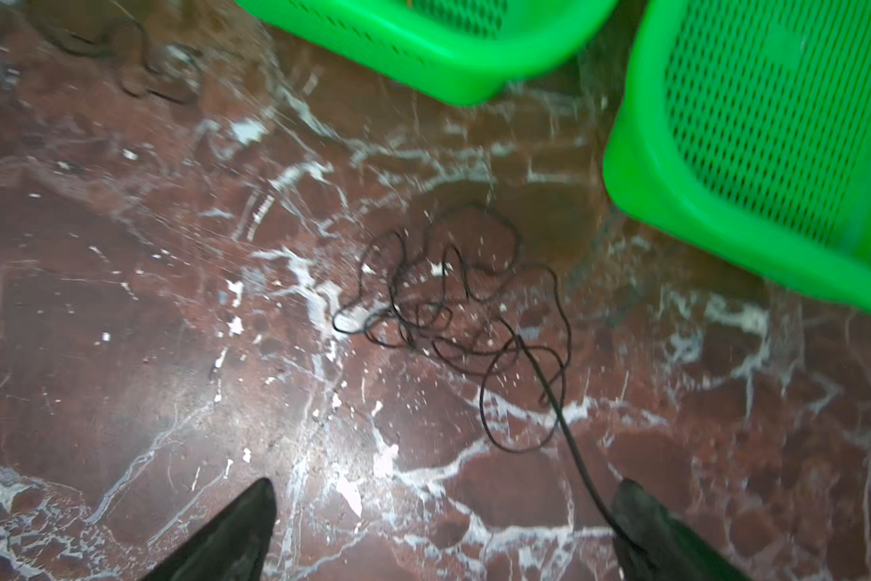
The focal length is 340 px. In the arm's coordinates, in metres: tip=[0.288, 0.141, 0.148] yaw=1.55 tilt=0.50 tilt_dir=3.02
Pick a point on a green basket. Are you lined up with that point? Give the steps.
Green basket: pixel (769, 154)
Going straight down, the gripper lands at: (426, 386)
Error right in the picture ≈ 0.253 m
Error up in the picture ≈ 0.154 m
Picture right, in the arm's axes = (cos(yaw), sin(yaw)) = (cos(1.55), sin(1.55)) = (0.021, 1.000)
Picture up, in the arm's axes = (-sin(yaw), cos(yaw)) = (-1.000, 0.021)
Move = error right × picture right + error up × picture up = 0.253 × (0.021, 1.000) + 0.154 × (-1.000, 0.021) = (-0.149, 0.256) m
New position = tip + move = (0.288, 0.141) + (-0.149, 0.256) = (0.139, 0.397) m
Length of the move = √((-0.149)² + 0.256²) = 0.296 m
Lined up (within 0.02 m)? 0.296 ≥ 0.02, so no
